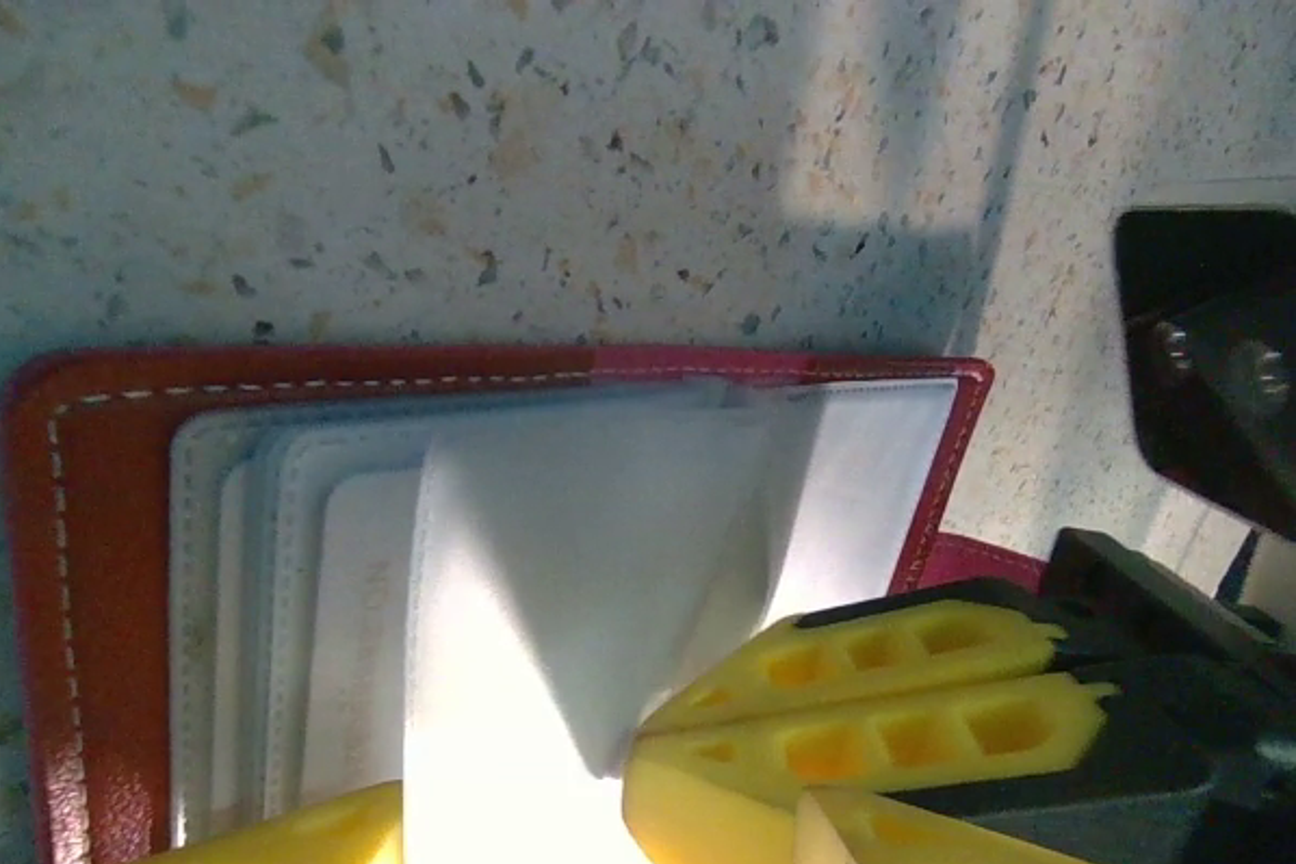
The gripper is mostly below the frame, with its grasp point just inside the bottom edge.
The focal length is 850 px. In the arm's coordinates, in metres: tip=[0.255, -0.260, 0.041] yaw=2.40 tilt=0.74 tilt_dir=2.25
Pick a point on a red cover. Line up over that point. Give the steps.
Red cover: at (89, 416)
Where the gripper would land: (483, 705)
Error right in the picture ≈ -0.030 m
Error up in the picture ≈ 0.051 m
Picture right, in the arm's axes = (cos(yaw), sin(yaw)) = (cos(2.40), sin(2.40)) = (-0.737, 0.675)
Picture up, in the arm's axes = (-sin(yaw), cos(yaw)) = (-0.675, -0.737)
Move = error right × picture right + error up × picture up = -0.030 × (-0.737, 0.675) + 0.051 × (-0.675, -0.737) = (-0.012, -0.058) m
Goal = tip + move = (0.255, -0.260) + (-0.012, -0.058) = (0.243, -0.318) m
Distance to move = √((-0.012)² + (-0.058)²) = 0.059 m
Lined up before the move (within 0.02 m)? 0.059 ≥ 0.02, so no
